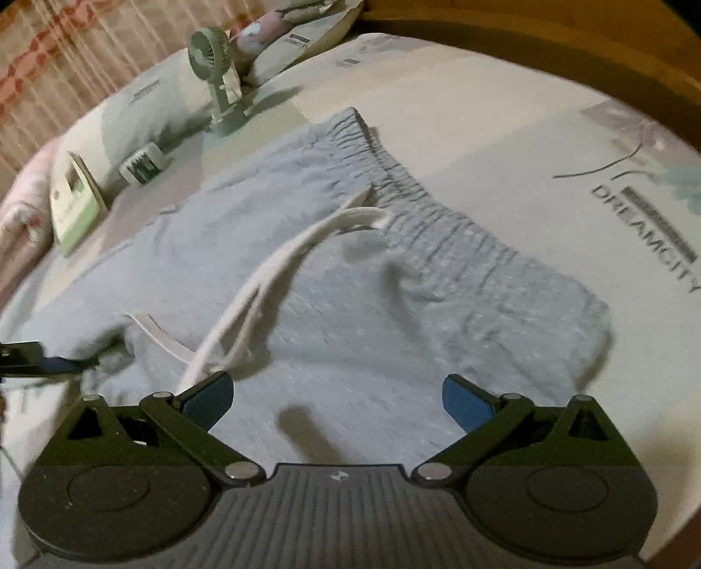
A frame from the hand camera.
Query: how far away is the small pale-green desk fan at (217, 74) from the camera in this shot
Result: Around 40.8 centimeters.
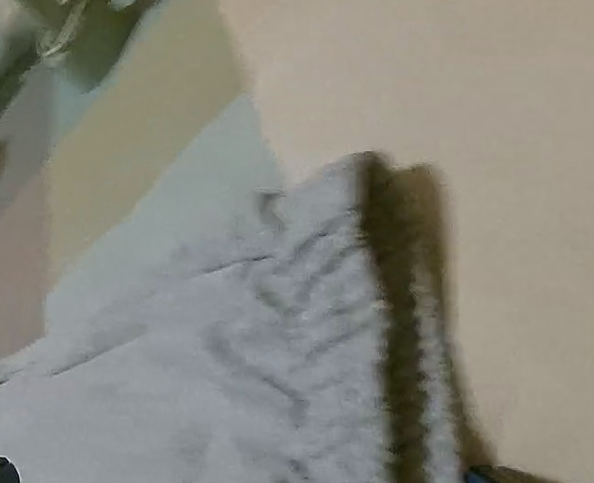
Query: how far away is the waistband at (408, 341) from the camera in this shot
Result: Around 15.9 centimeters.
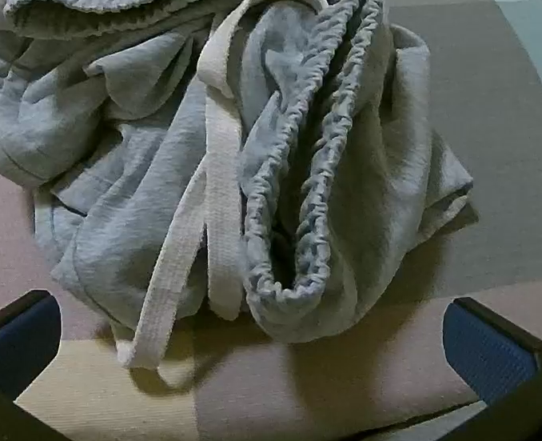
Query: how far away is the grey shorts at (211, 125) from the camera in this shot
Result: Around 24.5 centimeters.
